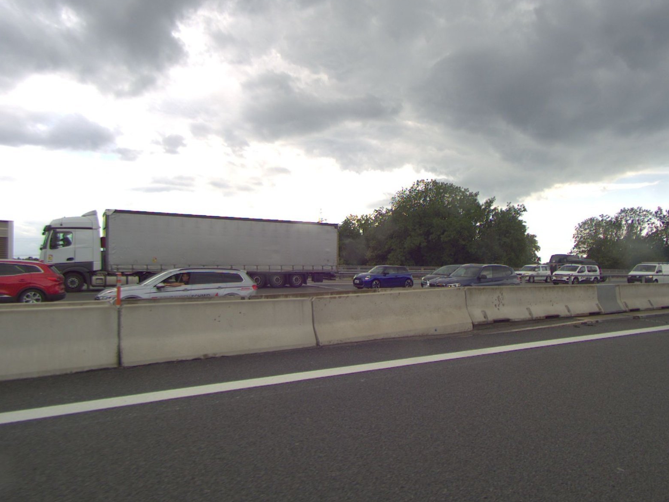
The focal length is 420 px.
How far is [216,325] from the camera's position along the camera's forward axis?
21.3 feet

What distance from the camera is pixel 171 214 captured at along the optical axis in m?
22.4

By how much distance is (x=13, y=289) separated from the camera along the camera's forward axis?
13.0 m

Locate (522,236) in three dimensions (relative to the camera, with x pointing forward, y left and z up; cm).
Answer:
(7344, -3193, 234)

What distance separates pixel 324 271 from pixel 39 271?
16271 mm

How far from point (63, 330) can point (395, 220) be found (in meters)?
76.3

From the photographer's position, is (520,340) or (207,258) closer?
(520,340)

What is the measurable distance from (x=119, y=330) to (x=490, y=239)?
265 ft

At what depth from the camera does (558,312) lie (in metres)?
11.3

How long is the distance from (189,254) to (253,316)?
57.0 feet

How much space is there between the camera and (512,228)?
7157cm

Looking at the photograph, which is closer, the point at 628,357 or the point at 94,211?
the point at 628,357

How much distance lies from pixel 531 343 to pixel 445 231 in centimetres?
7000

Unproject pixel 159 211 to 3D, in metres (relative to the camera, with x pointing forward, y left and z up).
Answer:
(21.96, 9.19, 2.01)

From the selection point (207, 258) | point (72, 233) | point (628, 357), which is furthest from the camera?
point (207, 258)

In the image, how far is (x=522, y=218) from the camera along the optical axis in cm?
7251

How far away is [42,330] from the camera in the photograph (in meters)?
5.25

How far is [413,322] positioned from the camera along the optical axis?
863 centimetres

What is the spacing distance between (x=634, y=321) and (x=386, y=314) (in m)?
6.94

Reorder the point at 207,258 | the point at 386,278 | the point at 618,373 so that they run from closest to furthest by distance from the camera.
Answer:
the point at 618,373 < the point at 207,258 < the point at 386,278

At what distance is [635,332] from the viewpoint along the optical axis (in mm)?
9218

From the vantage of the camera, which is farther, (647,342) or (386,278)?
(386,278)

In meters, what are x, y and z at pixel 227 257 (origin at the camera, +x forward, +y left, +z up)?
(23.96, 6.10, -0.34)
